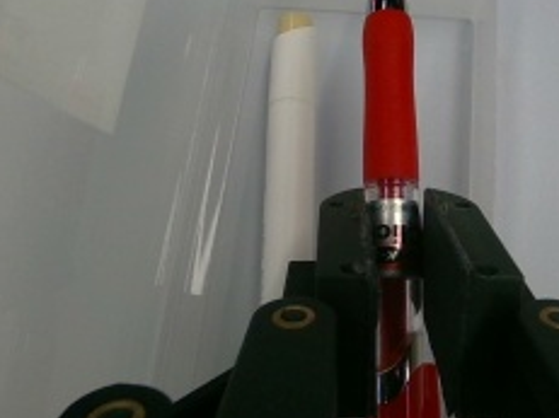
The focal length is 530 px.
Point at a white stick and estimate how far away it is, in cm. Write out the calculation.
Position in the image: (289, 151)
Edges: (267, 156), (316, 158)
Size in the image = sqrt((316 - 267)**2 + (158 - 156)**2) = 49 px
Physical size ~ 1.3 cm
Depth = focal length * physical size / size in the image = 530 * 1.3 / 49 = 14.1 cm
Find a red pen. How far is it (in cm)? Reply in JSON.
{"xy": [390, 90], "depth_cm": 9.2}
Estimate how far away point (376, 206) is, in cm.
8.8
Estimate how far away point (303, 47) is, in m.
0.145
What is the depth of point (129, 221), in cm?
14.2
